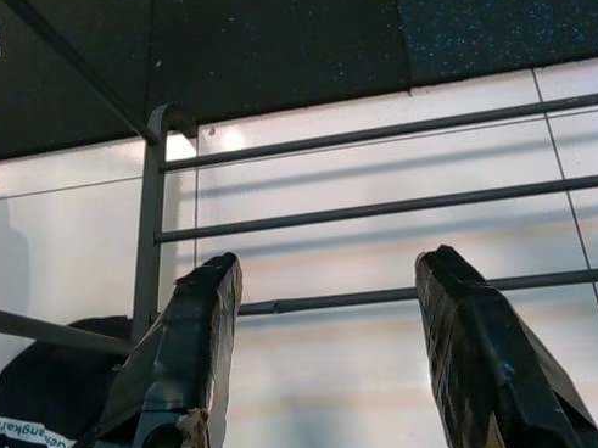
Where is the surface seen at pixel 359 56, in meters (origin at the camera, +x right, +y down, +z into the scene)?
(0.093, -0.253, 0.747)

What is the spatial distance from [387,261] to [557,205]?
0.731 ft

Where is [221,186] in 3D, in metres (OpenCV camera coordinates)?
(-0.117, -0.055, 0.738)

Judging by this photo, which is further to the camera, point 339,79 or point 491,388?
point 339,79

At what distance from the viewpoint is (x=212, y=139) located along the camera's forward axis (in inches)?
30.22

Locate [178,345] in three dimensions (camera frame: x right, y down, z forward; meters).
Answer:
(-0.018, 0.018, 0.072)

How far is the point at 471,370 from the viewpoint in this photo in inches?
3.00

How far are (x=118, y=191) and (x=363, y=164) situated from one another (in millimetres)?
384

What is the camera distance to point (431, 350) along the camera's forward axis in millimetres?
99

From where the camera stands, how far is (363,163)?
2.302 ft

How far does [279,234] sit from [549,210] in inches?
13.84

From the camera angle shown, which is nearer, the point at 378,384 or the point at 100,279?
the point at 378,384

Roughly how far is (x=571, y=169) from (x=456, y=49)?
233 millimetres

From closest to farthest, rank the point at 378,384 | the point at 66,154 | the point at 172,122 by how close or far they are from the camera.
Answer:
the point at 378,384
the point at 172,122
the point at 66,154

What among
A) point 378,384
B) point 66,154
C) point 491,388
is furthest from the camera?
point 66,154

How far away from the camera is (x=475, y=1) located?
2.400 feet

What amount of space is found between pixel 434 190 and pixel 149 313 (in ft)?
1.305

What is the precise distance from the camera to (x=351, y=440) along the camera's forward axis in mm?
591

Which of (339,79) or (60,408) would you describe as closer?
(60,408)

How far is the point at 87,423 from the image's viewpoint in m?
0.614

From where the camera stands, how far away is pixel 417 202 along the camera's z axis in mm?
559

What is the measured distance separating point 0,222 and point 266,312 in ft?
1.741

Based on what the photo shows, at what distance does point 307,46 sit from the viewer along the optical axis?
77.1 cm
